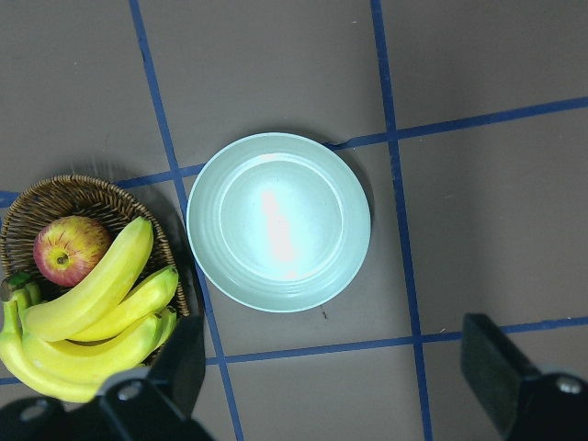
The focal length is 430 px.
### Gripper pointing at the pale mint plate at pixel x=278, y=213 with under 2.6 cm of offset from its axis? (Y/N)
N.

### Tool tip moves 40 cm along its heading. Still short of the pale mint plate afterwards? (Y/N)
N.

